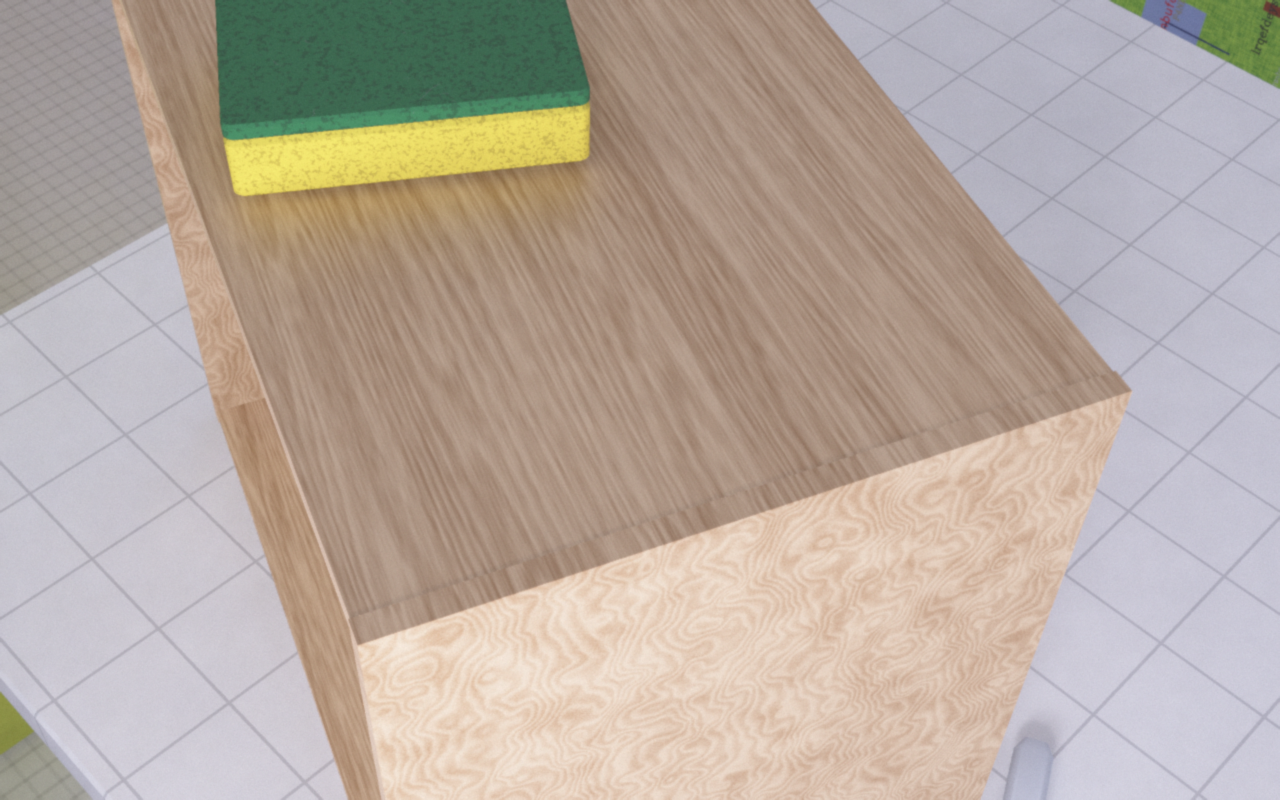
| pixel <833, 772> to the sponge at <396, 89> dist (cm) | 28 |
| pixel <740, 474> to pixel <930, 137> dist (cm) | 57 |
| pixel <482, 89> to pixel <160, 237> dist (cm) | 44 |
